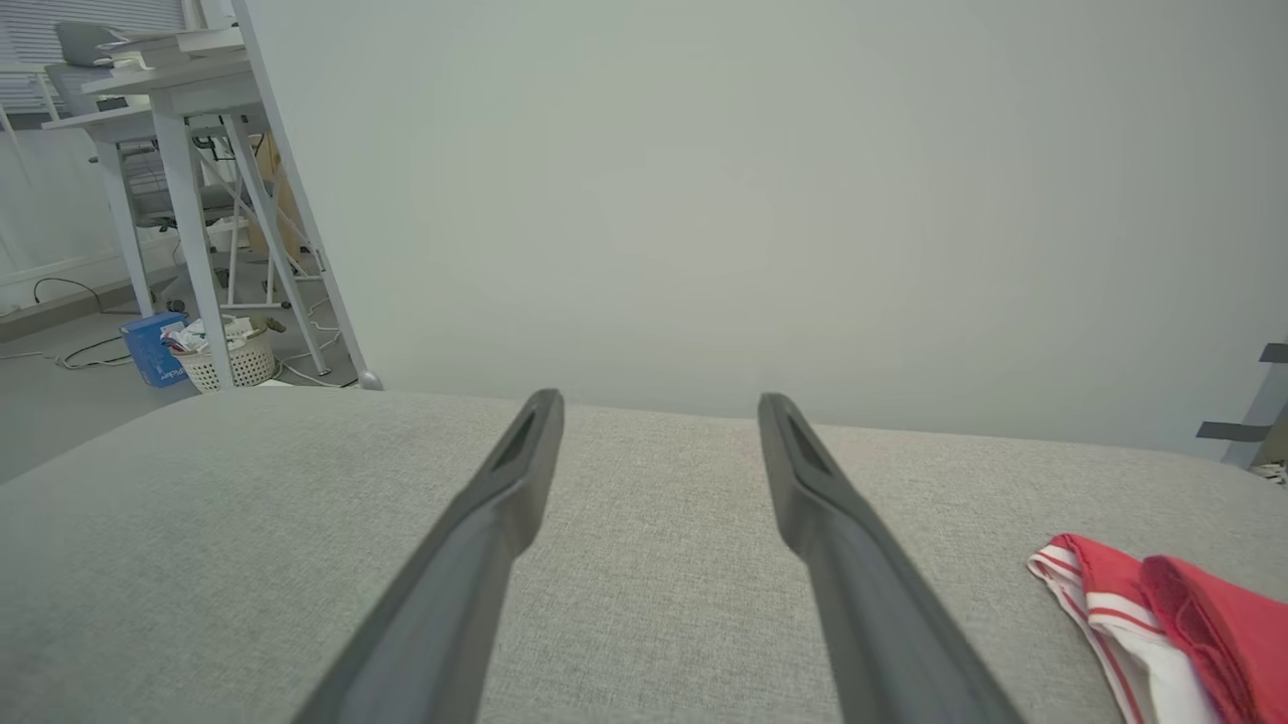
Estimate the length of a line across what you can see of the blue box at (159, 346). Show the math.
Actual size ~ 22.4 cm
Edge pixels: (150, 317), (172, 383)
Apparent size = sqrt((172 - 150)**2 + (383 - 317)**2) = 70 px
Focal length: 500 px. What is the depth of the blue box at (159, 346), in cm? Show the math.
Distance = focal length * actual size / apparent size = 500 * 22.4 / 70 = 160.0 cm
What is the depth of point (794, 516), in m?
0.08
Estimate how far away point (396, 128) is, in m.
0.64
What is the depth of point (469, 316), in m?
0.74
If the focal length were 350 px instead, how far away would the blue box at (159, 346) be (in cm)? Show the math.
Distance = focal length * actual size / apparent size = 350 * 22.4 / 70 = 112.0 cm
